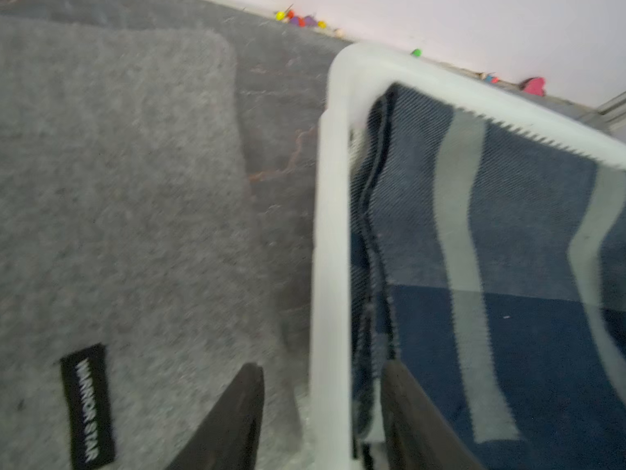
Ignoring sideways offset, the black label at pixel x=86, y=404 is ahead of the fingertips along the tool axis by 0.7in.
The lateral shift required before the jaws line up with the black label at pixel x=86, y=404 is 4.3in to the left.
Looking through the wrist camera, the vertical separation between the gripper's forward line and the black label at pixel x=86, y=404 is 1.7in down.
